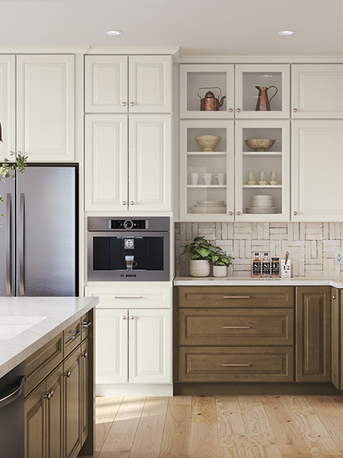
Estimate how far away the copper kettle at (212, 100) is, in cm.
425.4
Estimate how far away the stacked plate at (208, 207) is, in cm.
423.4
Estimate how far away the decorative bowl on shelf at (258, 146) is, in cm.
428.1
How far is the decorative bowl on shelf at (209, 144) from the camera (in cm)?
425.0
